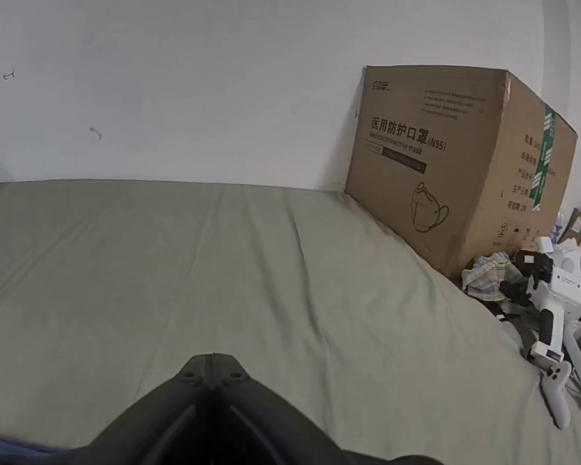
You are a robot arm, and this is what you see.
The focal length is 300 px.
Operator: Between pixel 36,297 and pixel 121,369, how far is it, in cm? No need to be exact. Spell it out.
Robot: Twenty centimetres.
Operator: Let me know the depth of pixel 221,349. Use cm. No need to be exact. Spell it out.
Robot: Thirty-five centimetres.
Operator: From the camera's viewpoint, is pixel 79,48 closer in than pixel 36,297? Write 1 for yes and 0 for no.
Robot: 0
